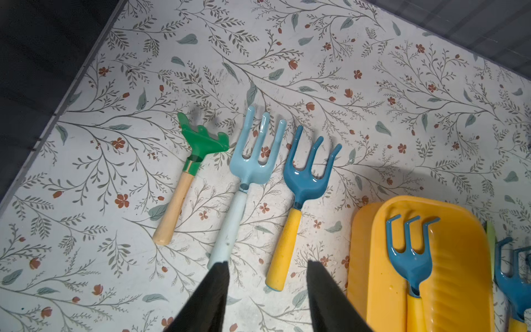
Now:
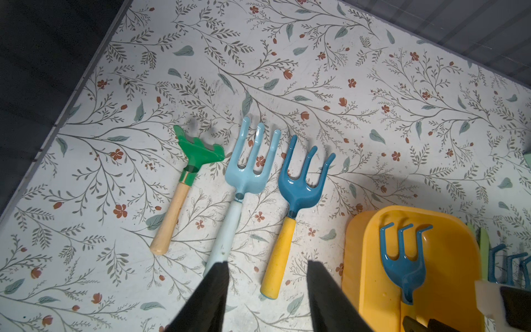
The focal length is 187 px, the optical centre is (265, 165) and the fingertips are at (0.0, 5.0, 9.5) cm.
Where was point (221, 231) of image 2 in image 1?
[225, 223]
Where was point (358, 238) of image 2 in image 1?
[365, 230]
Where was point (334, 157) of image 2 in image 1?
[340, 148]
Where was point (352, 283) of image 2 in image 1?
[359, 276]
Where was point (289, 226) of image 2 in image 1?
[294, 217]
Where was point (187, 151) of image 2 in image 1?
[190, 140]
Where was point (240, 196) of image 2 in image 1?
[245, 187]
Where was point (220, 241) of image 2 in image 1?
[224, 232]
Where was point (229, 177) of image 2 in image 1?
[234, 167]
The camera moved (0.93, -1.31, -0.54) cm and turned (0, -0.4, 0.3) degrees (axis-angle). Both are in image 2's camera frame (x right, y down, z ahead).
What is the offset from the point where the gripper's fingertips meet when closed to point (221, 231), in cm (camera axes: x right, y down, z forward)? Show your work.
In image 1: (225, 223)
Lens distortion: small
With the camera's turn undone = (225, 223) rotated by (0, 0.4, -0.3) degrees = (227, 223)
Disparity in y = 223 − 231 = -8 px, too small to triangulate
Depth ≈ 25.1 cm
Right of the camera ≈ -5.9 cm
Down from the camera ≈ 8.3 cm
From the fingertips = (right, down, depth) − fingertips = (-5.9, 8.3, 25.1) − (0.0, 5.0, 9.5) = (-5.9, 3.3, 15.6) cm
Would closing now pinch that exact spot? no
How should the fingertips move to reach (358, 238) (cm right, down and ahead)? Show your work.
In image 1: (365, 230)
Lens distortion: small
With the camera's turn undone = (365, 230) rotated by (0, 0.4, -0.3) degrees = (367, 230)
Disparity in x = 367 − 358 = 9 px, too small to triangulate
Depth ≈ 25.3 cm
Right of the camera ≈ 12.7 cm
Down from the camera ≈ 9.2 cm
From the fingertips = (right, down, depth) − fingertips = (12.7, 9.2, 25.3) − (0.0, 5.0, 9.5) = (12.7, 4.2, 15.8) cm
Would closing now pinch that exact spot? no
